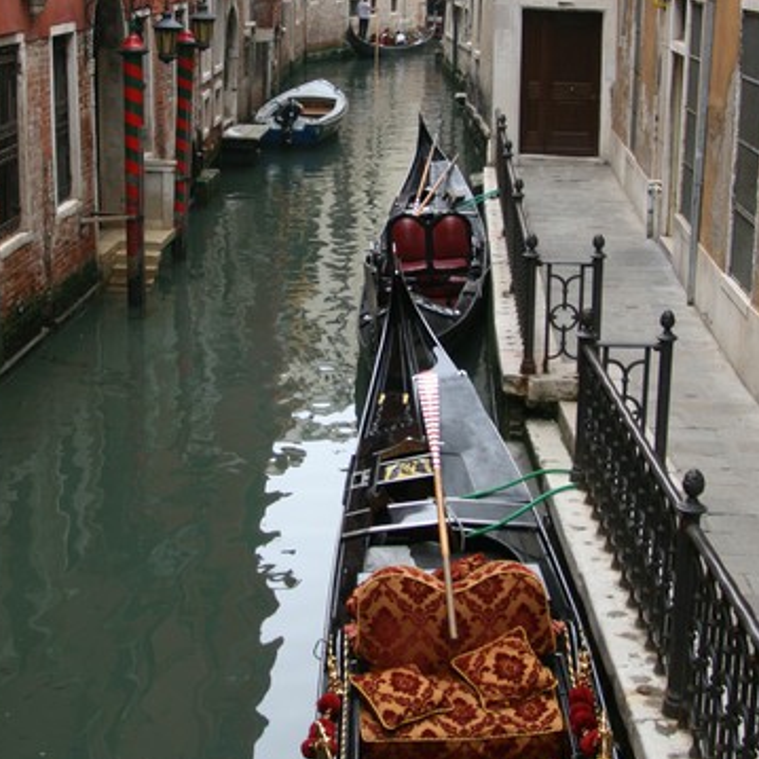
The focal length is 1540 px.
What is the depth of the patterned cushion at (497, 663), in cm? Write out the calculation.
Opposite edges: (452, 662), (555, 683)
Real span ≈ 34.1 cm
Span in the image = √((555 - 452)² + (683 - 662)²) = 105 px
Distance = focal length · real span / span in the image = 1540 · 34.1 / 105 = 500.1 cm
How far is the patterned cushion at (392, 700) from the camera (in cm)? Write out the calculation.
Opposite edges: (353, 687), (442, 687)
Real span ≈ 28.4 cm
Span in the image = 442 - 353 = 89 px
Distance = focal length · real span / span in the image = 1540 · 28.4 / 89 = 491.4 cm
